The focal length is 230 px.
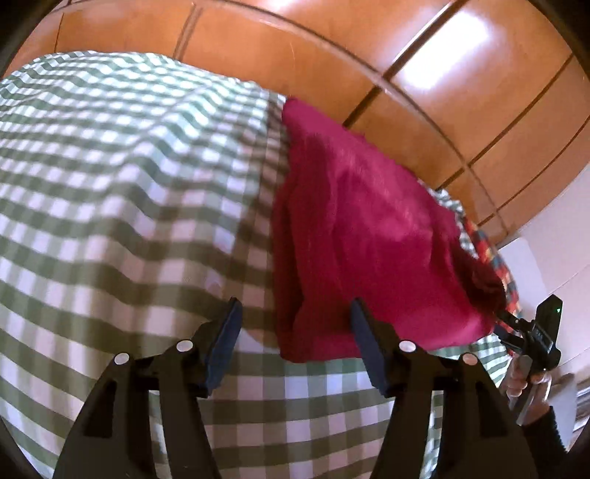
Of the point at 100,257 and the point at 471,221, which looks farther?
the point at 471,221

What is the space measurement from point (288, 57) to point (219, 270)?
40.8cm

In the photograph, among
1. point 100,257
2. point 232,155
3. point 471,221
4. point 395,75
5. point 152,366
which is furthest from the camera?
point 471,221

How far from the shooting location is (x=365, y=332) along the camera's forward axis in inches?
3.69

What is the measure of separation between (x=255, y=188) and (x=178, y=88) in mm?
193

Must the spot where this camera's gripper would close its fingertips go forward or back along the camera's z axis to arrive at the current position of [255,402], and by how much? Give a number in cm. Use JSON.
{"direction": "back", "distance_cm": 3.0}

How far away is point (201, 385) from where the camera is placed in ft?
0.199

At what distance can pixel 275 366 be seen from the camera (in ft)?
0.391

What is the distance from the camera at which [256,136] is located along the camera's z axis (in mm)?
225

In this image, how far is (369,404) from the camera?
12.9 centimetres

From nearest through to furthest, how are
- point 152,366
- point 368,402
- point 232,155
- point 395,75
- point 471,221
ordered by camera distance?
point 152,366
point 368,402
point 232,155
point 395,75
point 471,221

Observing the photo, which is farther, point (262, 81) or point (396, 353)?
point (262, 81)

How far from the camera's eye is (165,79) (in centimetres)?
20.6

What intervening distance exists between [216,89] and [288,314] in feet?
0.942

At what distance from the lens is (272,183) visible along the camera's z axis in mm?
197

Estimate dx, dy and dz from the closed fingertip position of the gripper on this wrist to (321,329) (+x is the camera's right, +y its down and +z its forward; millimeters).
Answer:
(16, 10, -13)

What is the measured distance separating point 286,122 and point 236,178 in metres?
0.118

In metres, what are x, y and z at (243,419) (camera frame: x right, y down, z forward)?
(-0.026, 0.090, 0.091)

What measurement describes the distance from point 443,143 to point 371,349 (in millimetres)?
614

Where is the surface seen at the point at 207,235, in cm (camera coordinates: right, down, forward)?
(-5.3, -0.8, 13.5)

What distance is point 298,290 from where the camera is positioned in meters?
0.144

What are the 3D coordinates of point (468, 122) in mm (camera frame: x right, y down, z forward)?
(456, -325, 386)

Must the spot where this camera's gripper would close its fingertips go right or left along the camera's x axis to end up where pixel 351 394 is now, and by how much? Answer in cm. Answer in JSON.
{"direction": "right", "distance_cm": 4.1}

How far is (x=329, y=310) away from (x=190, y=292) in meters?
0.076

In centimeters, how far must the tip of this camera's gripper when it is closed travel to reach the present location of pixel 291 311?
0.9

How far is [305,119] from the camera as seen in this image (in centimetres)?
24.4

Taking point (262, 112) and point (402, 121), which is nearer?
point (262, 112)
